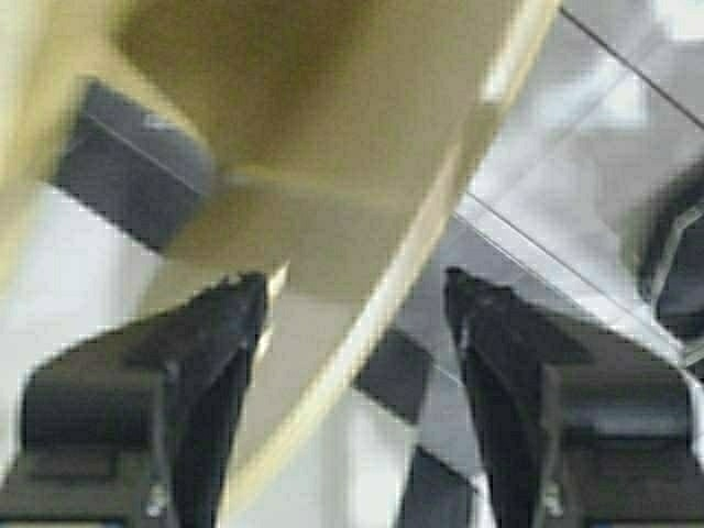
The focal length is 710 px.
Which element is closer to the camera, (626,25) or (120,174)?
(626,25)

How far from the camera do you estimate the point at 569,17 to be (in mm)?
869

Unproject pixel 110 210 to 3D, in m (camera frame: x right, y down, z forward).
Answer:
(-0.409, -0.056, 1.070)

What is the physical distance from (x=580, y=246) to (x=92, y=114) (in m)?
0.78

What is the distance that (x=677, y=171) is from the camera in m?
0.94

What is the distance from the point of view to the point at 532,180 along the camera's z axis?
100.9cm

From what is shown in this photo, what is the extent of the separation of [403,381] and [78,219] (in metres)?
0.58

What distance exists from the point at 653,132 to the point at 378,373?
58.4 cm

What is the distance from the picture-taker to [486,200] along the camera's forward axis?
1.05 m

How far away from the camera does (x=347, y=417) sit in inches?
44.11

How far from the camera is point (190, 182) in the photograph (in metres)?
1.17

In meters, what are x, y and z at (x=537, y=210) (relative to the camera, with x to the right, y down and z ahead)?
(0.220, -0.054, 1.034)

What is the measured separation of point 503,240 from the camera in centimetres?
107.6

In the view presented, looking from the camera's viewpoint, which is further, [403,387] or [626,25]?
[403,387]

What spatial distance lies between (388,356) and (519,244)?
30.9 cm

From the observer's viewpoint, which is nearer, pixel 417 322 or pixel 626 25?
pixel 626 25

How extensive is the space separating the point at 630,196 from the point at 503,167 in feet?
0.58

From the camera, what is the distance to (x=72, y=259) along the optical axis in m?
0.98

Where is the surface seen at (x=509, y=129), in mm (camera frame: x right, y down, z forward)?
(170, -161, 972)

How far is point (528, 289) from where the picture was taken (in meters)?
1.11

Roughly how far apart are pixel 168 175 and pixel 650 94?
746mm
